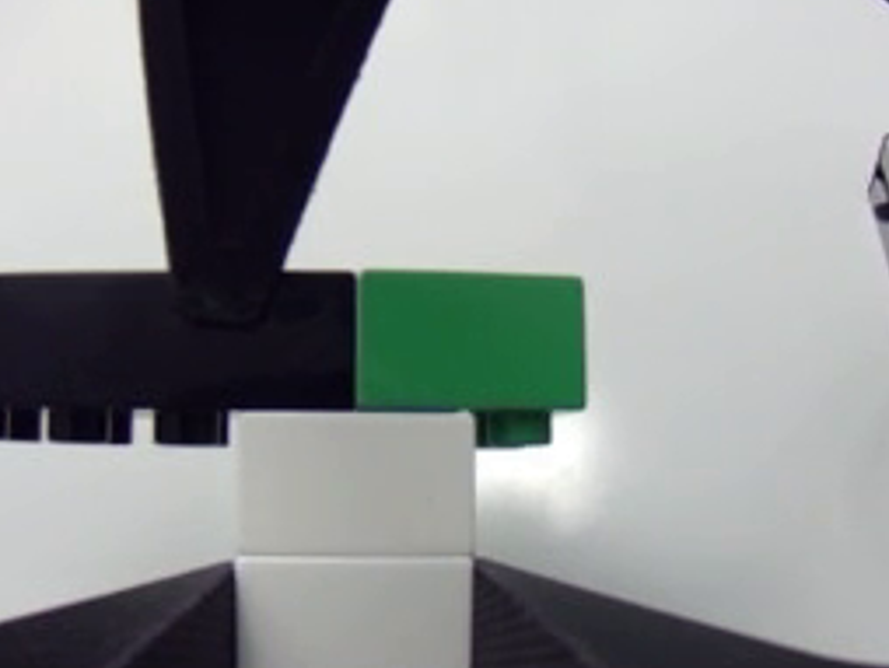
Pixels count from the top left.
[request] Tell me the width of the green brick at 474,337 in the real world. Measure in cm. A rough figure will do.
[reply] ~2 centimeters
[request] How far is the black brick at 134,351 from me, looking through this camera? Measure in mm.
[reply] ~107 millimeters
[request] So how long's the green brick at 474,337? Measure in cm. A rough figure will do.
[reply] ~3 centimeters
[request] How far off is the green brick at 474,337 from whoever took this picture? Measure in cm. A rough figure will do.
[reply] ~11 centimeters
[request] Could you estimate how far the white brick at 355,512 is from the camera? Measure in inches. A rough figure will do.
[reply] ~4 inches
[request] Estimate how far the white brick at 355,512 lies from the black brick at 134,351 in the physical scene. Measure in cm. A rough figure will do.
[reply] ~4 centimeters
